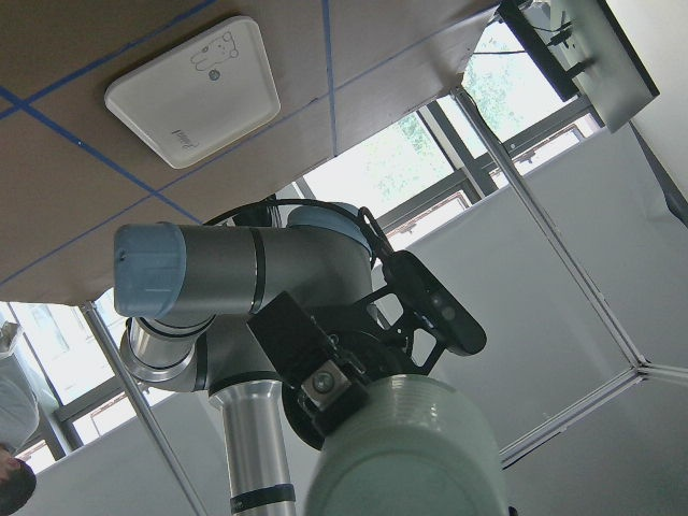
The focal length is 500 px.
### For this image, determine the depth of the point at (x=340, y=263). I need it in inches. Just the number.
17.0

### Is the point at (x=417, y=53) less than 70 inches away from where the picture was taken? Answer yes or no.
Yes

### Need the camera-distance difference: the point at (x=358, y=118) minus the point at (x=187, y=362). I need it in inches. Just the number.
24.1

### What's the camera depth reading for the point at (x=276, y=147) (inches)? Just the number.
43.1

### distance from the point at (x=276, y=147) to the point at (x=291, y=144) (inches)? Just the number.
1.9

